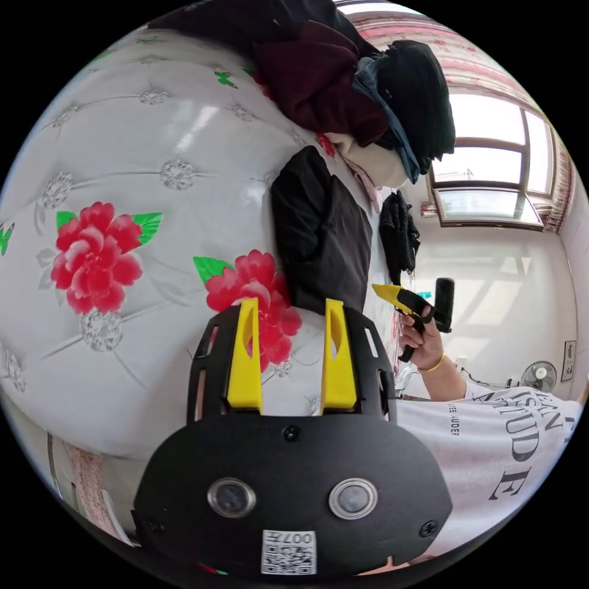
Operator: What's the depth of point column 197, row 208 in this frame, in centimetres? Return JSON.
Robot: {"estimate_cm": 15.6}
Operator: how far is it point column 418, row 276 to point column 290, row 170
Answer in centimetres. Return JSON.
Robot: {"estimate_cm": 254.5}
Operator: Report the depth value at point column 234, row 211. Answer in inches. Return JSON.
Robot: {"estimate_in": 7.5}
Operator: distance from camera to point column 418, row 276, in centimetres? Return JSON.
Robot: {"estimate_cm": 209.0}
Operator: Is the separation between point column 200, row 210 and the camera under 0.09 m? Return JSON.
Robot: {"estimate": false}
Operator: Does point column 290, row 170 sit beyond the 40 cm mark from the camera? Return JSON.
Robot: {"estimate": false}
